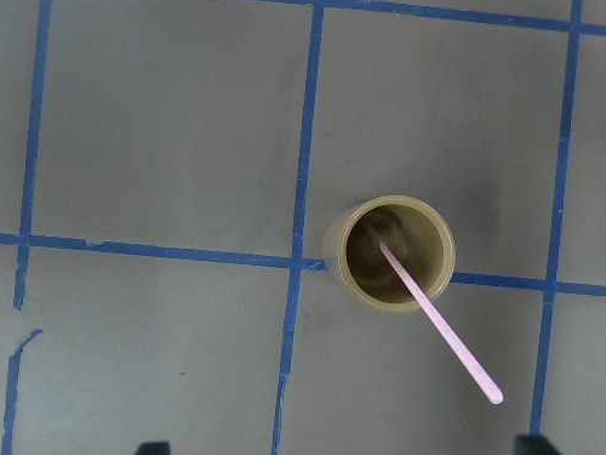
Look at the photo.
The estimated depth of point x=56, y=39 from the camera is 50.4 cm.
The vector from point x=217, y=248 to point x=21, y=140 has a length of 19.9 cm.
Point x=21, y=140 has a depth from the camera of 50.2 cm.
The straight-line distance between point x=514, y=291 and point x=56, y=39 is 47.3 cm.
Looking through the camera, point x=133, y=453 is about 50.7 cm away.
